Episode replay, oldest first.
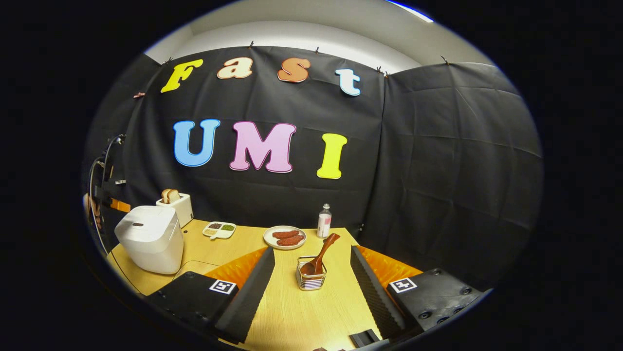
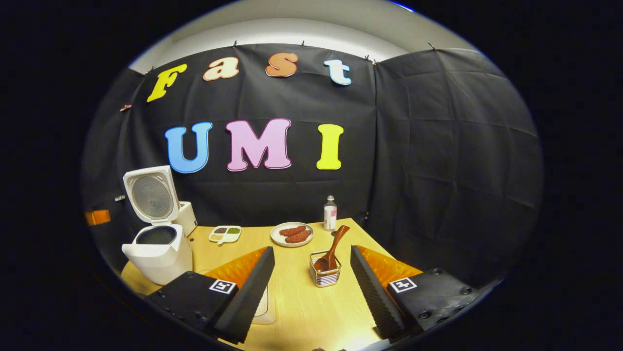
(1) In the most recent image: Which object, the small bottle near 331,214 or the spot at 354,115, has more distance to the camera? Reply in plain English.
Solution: The spot at 354,115, it's more distant.
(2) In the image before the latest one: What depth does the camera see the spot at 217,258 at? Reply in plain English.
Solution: The depth is 0.446 metres.
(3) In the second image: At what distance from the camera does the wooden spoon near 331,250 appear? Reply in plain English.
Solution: Approximately 0.420 metres.
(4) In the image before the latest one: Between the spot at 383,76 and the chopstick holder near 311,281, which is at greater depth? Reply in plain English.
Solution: The spot at 383,76 sits farther back.
